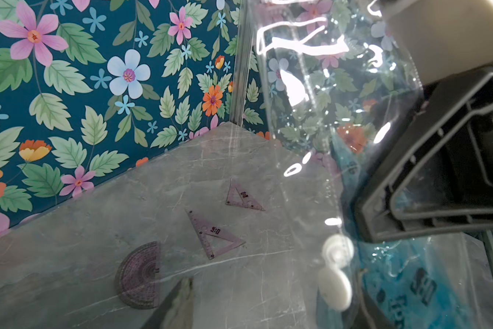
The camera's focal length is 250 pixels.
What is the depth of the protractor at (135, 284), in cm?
35.2
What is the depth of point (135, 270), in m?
0.364
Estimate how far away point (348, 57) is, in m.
0.095
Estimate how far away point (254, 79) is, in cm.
78.4
